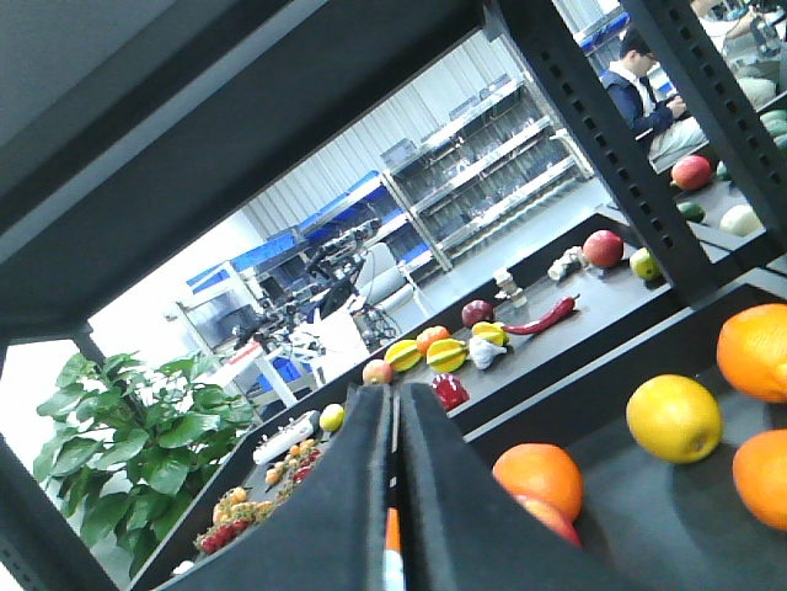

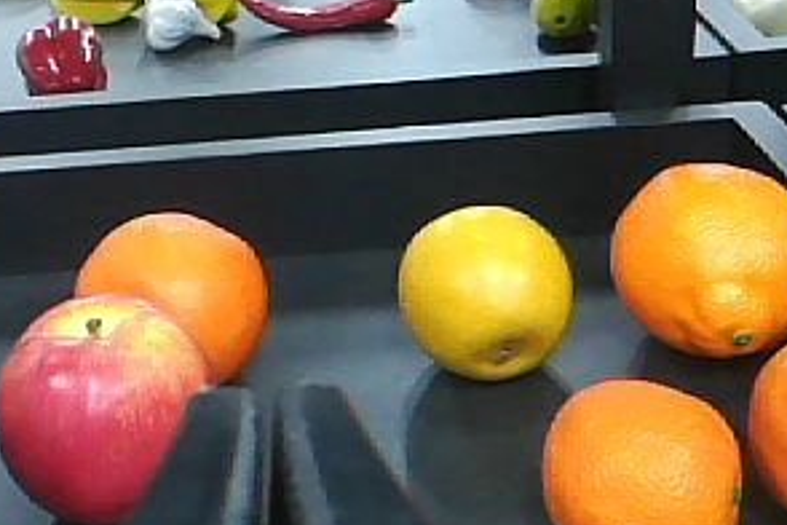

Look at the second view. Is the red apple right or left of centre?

left

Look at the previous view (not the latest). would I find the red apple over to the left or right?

right

